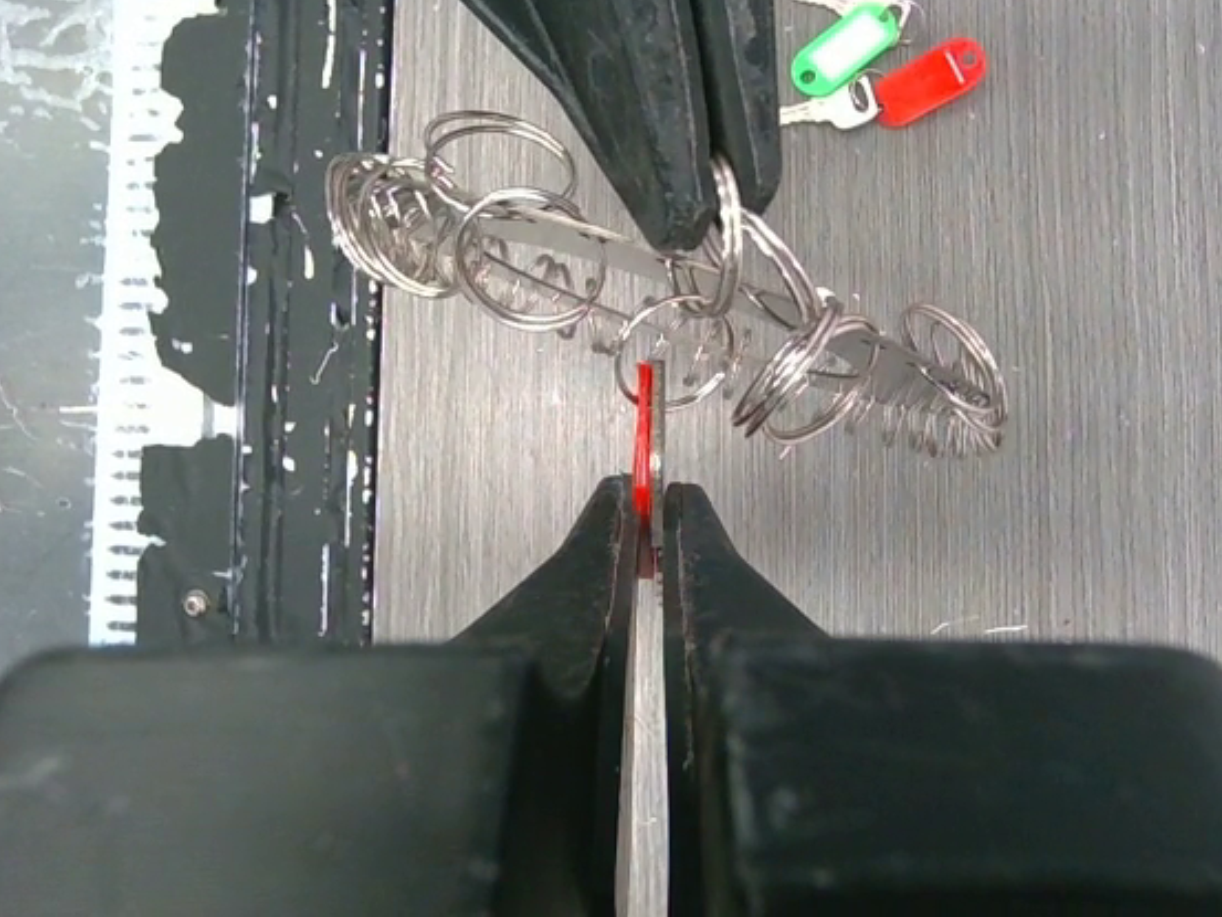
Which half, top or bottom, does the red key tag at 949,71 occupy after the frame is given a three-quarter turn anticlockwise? Bottom.
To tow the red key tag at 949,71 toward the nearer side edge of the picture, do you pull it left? No.
